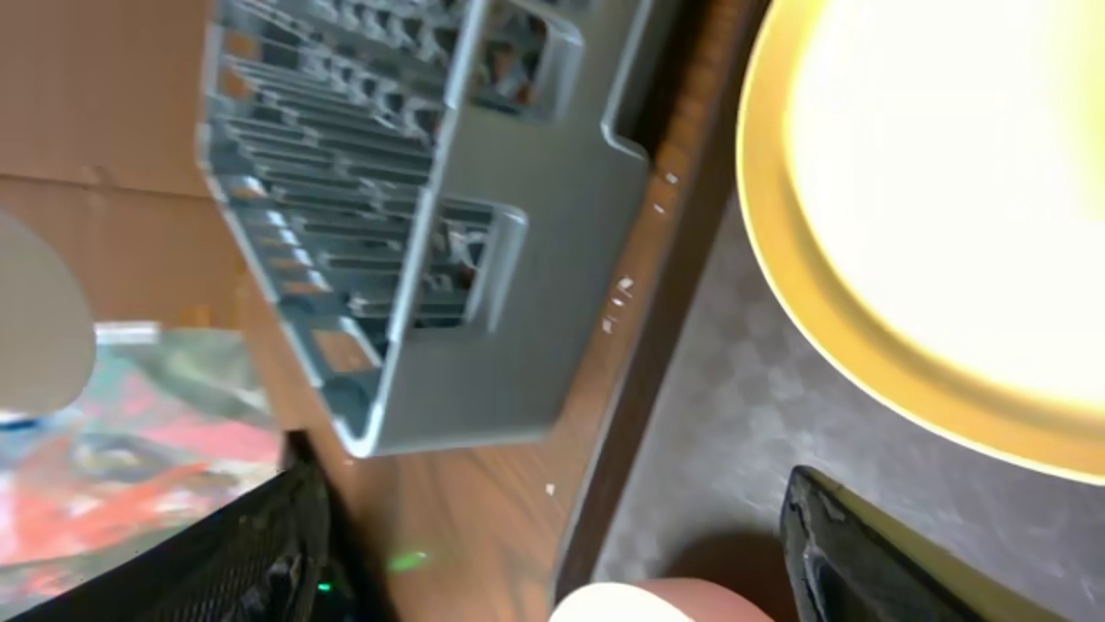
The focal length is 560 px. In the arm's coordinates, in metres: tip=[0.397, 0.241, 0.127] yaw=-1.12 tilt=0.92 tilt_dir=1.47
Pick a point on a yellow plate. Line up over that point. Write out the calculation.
Yellow plate: pixel (1033, 429)
Spot straight below the gripper: (854, 416)
Offset right in the picture ≈ 0.047 m
Offset up in the picture ≈ 0.005 m, after correcting for the viewing angle (in raw pixels, the point is below the landing spot)
Picture right, in the arm's axes = (cos(yaw), sin(yaw)) = (cos(-1.12), sin(-1.12)) = (0.436, -0.900)
Picture up, in the arm's axes = (-sin(yaw), cos(yaw)) = (0.900, 0.436)
Move = offset right × picture right + offset up × picture up = 0.047 × (0.436, -0.900) + 0.005 × (0.900, 0.436) = (0.025, -0.040) m
Target = tip + move = (0.397, 0.241) + (0.025, -0.040) = (0.422, 0.201) m
Distance to move = √(0.025² + (-0.040)²) = 0.047 m
Lined up to begin with (within 0.02 m)? 0.047 ≥ 0.02, so no
